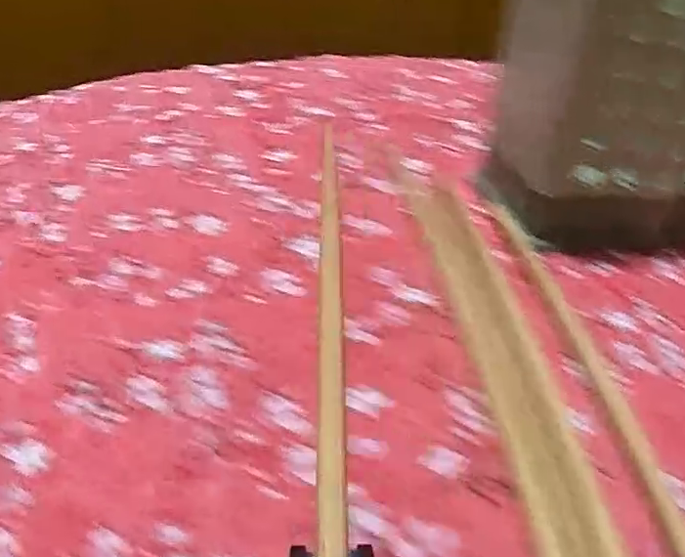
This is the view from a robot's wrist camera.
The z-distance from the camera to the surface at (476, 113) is 0.299 meters.
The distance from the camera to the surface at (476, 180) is 0.245 meters.
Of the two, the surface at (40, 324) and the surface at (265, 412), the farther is the surface at (40, 324).
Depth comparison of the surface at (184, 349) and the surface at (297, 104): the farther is the surface at (297, 104).
